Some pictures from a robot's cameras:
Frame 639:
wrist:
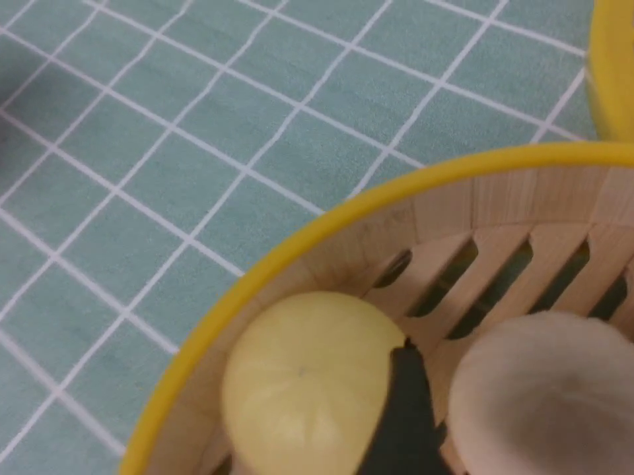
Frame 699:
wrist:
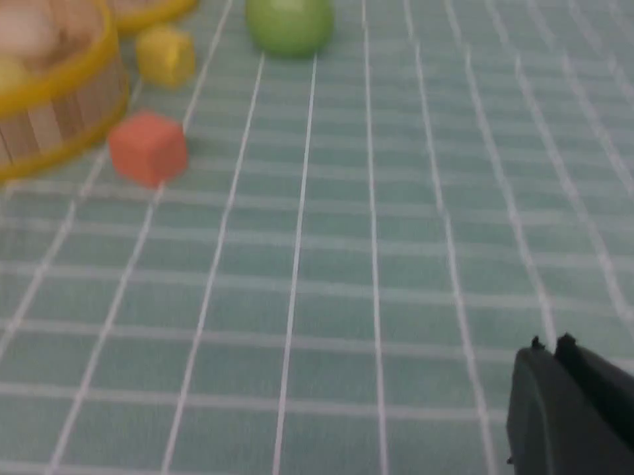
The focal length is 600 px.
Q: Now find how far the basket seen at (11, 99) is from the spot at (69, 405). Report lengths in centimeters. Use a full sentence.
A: Going straight from the spot at (69, 405) to the basket seen at (11, 99) covers 20.6 cm.
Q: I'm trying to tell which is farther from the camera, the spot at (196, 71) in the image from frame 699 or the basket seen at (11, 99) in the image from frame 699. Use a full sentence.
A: From the camera's viewpoint, the farther of the spot at (196, 71) in the image from frame 699 and the basket seen at (11, 99) in the image from frame 699 is the spot at (196, 71) in the image from frame 699.
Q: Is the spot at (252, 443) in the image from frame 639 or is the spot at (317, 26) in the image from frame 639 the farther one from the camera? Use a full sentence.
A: Of the spot at (252, 443) in the image from frame 639 and the spot at (317, 26) in the image from frame 639, the one sitting further away is the spot at (317, 26) in the image from frame 639.
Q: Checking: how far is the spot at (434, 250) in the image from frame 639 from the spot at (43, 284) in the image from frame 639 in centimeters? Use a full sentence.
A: The segment joining the spot at (434, 250) in the image from frame 639 and the spot at (43, 284) in the image from frame 639 has a length of 15.7 cm.
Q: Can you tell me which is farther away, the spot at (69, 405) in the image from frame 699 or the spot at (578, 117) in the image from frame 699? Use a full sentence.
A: Between the spot at (69, 405) in the image from frame 699 and the spot at (578, 117) in the image from frame 699, the object deeper in the scene is the spot at (578, 117) in the image from frame 699.
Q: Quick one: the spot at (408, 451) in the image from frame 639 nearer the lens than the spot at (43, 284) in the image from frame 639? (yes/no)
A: yes
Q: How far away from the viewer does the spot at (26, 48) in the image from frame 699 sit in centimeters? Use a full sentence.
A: Measured from the camera, the spot at (26, 48) in the image from frame 699 is 46.5 cm away.
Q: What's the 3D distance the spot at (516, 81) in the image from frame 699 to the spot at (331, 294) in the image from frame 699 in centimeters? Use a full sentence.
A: The distance from the spot at (516, 81) in the image from frame 699 to the spot at (331, 294) in the image from frame 699 is 29.8 cm.
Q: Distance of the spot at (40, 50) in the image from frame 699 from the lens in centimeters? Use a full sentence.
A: Measured from the camera, the spot at (40, 50) in the image from frame 699 is 47.0 cm away.
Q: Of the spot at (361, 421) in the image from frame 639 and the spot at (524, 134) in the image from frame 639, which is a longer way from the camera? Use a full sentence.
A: Of the spot at (361, 421) in the image from frame 639 and the spot at (524, 134) in the image from frame 639, the camera is farther from the spot at (524, 134) in the image from frame 639.
